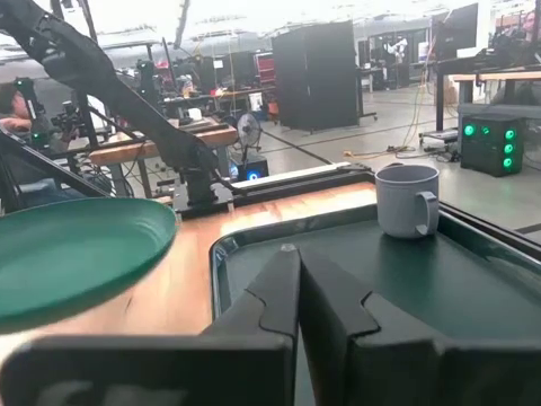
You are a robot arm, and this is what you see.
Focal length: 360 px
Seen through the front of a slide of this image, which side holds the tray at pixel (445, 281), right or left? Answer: Right
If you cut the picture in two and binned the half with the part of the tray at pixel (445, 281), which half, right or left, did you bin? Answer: Right
